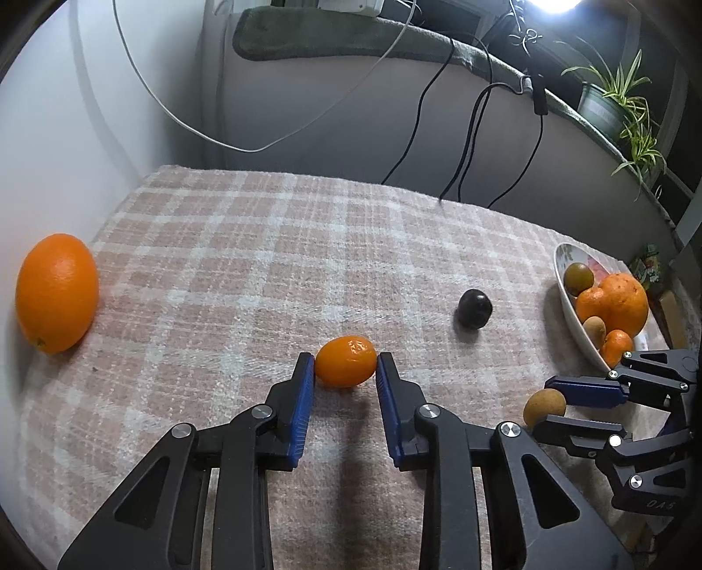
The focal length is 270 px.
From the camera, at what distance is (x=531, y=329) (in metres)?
0.18

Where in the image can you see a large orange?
[56, 292]

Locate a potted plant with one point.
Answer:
(614, 101)

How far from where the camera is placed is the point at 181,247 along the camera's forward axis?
166mm

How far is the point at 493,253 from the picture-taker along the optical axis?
0.23 meters

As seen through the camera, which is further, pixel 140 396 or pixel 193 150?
pixel 193 150

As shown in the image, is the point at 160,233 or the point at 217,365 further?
the point at 160,233

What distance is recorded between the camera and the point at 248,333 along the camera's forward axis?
0.448 feet

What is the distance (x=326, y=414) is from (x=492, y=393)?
3.91 inches

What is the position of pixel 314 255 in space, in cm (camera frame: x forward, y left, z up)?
(18.1, 2.1, 2.4)

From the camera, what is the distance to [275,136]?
13.55 inches

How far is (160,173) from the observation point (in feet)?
0.71

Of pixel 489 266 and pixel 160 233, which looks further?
pixel 489 266

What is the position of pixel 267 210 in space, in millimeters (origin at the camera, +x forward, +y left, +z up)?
(204, 63, 65)

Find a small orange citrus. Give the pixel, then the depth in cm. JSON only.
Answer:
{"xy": [346, 360], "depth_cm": 11.4}

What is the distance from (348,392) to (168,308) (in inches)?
4.47

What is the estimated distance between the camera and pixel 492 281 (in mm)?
201

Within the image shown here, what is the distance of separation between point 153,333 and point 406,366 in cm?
14.4

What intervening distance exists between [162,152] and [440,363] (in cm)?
36.2

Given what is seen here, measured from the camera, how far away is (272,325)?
0.14 m
